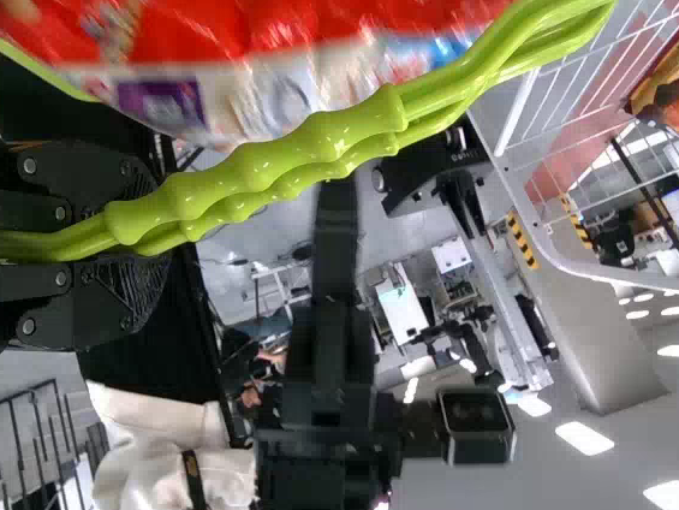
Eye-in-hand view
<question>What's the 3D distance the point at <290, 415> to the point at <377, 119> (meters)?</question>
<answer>Approximately 0.17 meters</answer>
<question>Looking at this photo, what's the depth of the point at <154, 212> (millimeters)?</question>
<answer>Approximately 138 millimeters</answer>
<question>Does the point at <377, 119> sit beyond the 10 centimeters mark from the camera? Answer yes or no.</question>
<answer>Yes</answer>
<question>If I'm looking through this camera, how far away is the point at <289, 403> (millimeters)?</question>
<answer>Approximately 248 millimeters</answer>
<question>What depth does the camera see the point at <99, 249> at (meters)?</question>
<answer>Approximately 0.15 meters</answer>
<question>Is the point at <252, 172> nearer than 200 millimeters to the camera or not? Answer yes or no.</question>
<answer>Yes</answer>
